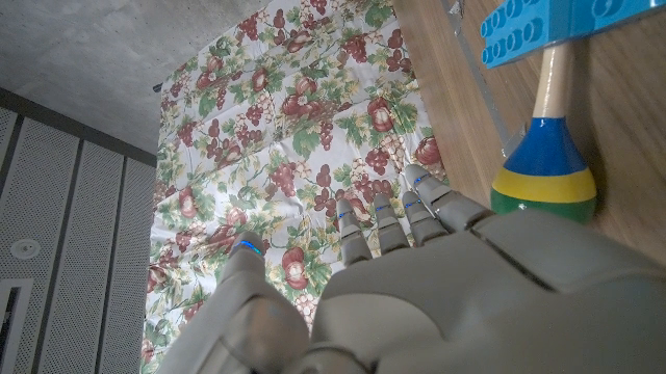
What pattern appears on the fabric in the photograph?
The fabric bears a printed pattern of red fruit, grapes and green leaves on a pale background.

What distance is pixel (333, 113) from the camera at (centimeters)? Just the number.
62.9

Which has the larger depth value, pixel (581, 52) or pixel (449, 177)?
pixel (449, 177)

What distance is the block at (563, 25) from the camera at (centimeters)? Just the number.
11.0

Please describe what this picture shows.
A grey robotic hand is extended near a fruit-patterned cloth and a wooden surface, with a light blue studded toy block and a maraca-like object striped in blue, yellow and green nearby.

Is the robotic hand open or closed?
It is open.

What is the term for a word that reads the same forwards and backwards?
A palindrome

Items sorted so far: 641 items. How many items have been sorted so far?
641 items

